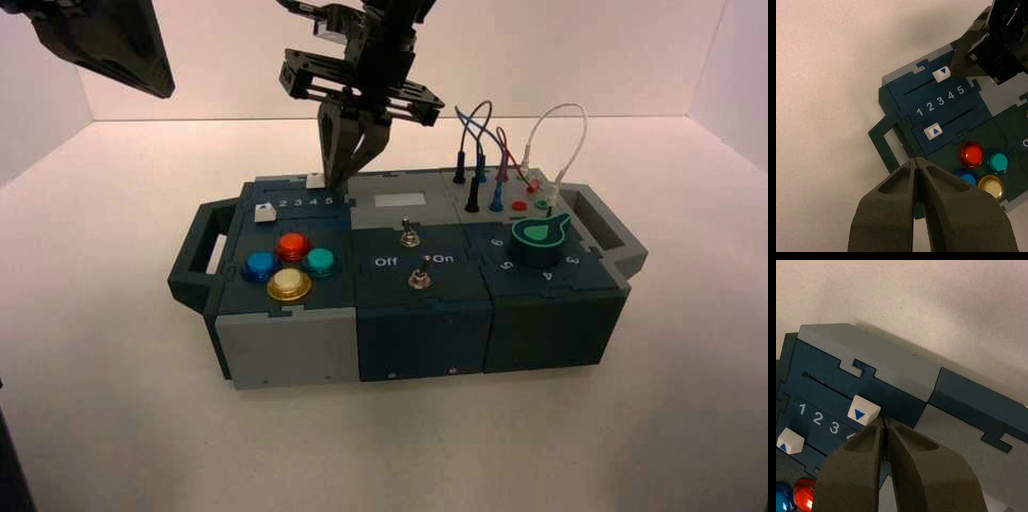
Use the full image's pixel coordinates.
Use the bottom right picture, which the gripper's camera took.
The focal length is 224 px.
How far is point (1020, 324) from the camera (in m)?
0.181
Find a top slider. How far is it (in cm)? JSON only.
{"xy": [864, 410], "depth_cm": 14.2}
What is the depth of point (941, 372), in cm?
17.1
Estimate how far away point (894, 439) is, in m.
0.109
